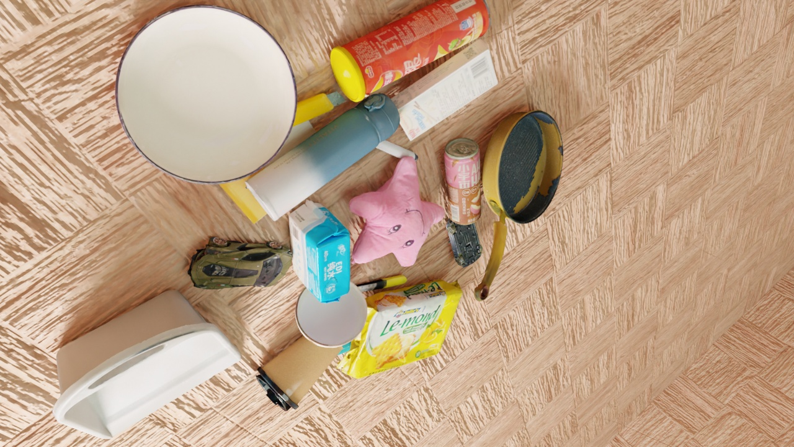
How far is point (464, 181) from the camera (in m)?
0.93
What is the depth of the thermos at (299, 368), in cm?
94.7
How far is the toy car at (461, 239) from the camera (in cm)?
105.9
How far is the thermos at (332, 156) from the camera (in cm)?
75.1
